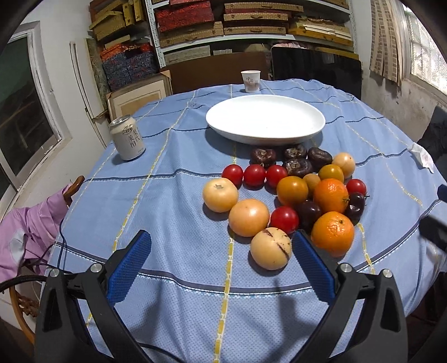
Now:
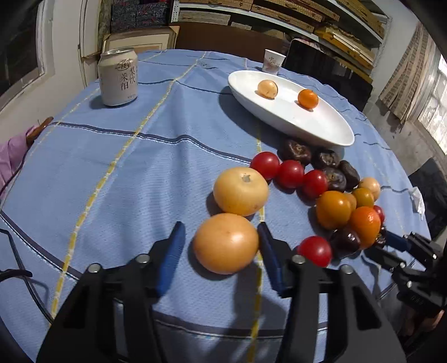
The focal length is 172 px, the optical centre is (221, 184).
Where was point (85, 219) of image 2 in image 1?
[122, 233]
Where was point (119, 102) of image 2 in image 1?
[133, 156]
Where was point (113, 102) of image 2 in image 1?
[128, 157]
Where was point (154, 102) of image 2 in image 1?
[158, 150]
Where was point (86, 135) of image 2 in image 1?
[114, 184]
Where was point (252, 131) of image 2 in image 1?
[230, 151]
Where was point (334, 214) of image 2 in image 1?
[289, 195]
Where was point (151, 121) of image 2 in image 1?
[157, 165]
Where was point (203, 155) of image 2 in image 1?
[193, 179]
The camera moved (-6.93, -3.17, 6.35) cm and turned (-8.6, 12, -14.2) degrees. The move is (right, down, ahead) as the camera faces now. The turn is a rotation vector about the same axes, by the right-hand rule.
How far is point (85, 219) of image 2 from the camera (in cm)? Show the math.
Same point in image 1: (122, 233)
Lens distortion: too large to triangulate
Depth ≈ 10.9 cm
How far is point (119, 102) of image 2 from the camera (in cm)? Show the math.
Same point in image 1: (133, 156)
Lens distortion: too large to triangulate
Depth ≈ 21.0 cm
